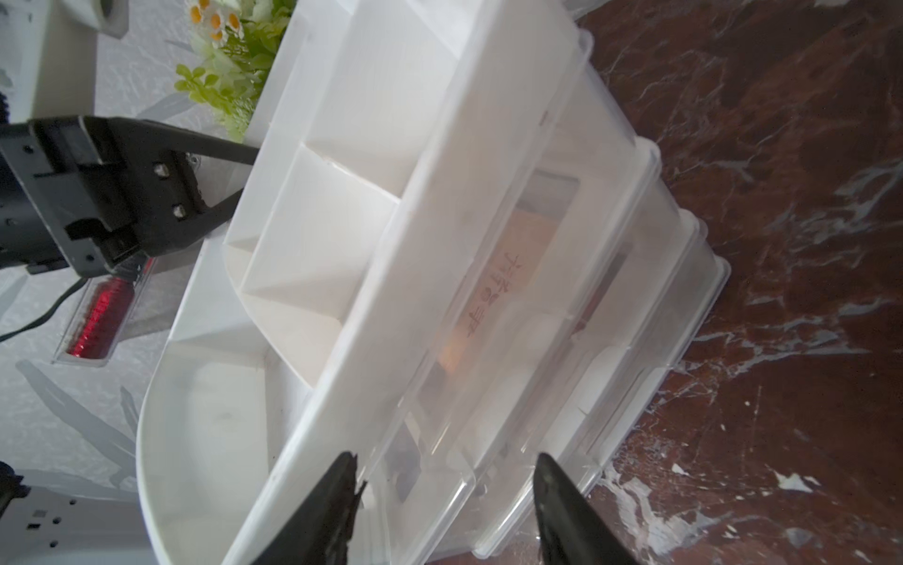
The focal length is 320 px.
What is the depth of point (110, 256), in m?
0.161
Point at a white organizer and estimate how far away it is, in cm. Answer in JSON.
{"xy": [453, 291], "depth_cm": 9.8}
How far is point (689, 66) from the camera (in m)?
0.272
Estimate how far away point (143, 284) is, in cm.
51.3
